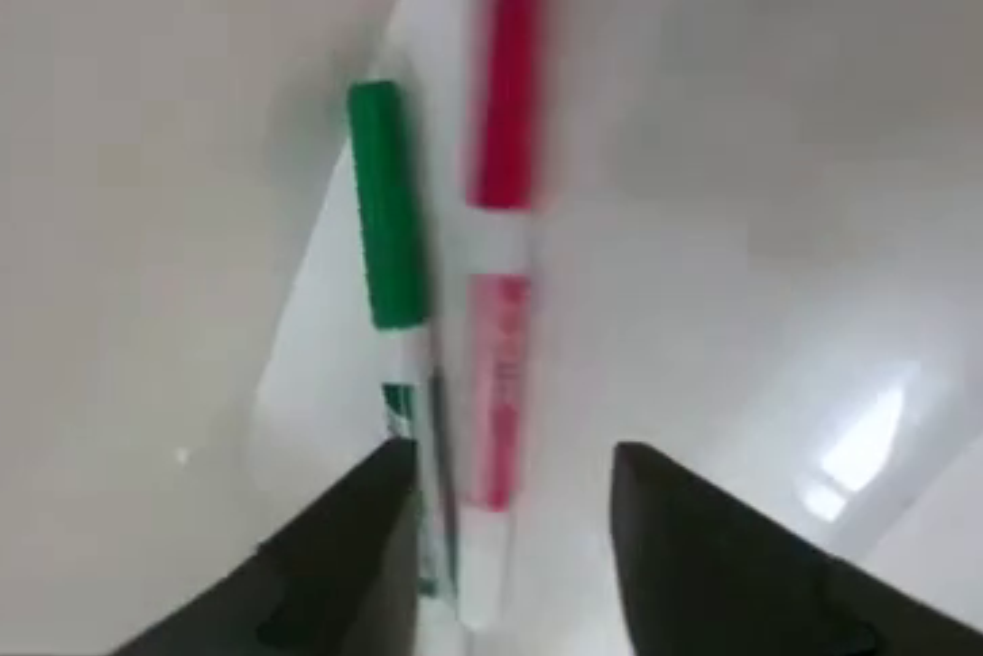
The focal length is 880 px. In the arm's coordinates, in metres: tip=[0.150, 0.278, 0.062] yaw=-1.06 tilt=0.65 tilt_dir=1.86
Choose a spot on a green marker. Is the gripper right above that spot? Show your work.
Green marker: at (394, 242)
Going straight down, the gripper lands at: (700, 387)
Error right in the picture ≈ -0.056 m
Error up in the picture ≈ 0.023 m
Picture right, in the arm's axes = (cos(yaw), sin(yaw)) = (cos(-1.06), sin(-1.06)) = (0.489, -0.872)
Picture up, in the arm's axes = (-sin(yaw), cos(yaw)) = (0.872, 0.489)
Move = error right · picture right + error up · picture up = -0.056 · (0.489, -0.872) + 0.023 · (0.872, 0.489) = (-0.007, 0.060) m
Goal = tip + move = (0.150, 0.278) + (-0.007, 0.060) = (0.143, 0.338) m
Length of the move = √((-0.007)² + 0.060²) = 0.060 m
Lined up (within 0.02 m)? 0.060 ≥ 0.02, so no
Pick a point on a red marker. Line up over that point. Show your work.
Red marker: at (502, 188)
Going straight down, the gripper lands at: (700, 387)
Error right in the picture ≈ -0.036 m
Error up in the picture ≈ 0.034 m
Picture right, in the arm's axes = (cos(yaw), sin(yaw)) = (cos(-1.06), sin(-1.06)) = (0.489, -0.872)
Picture up, in the arm's axes = (-sin(yaw), cos(yaw)) = (0.872, 0.489)
Move = error right · picture right + error up · picture up = -0.036 · (0.489, -0.872) + 0.034 · (0.872, 0.489) = (0.012, 0.048) m
Goal = tip + move = (0.150, 0.278) + (0.012, 0.048) = (0.162, 0.326) m
Length of the move = √(0.012² + 0.048²) = 0.049 m
Lined up before moving (within 0.02 m)? 0.049 ≥ 0.02, so no
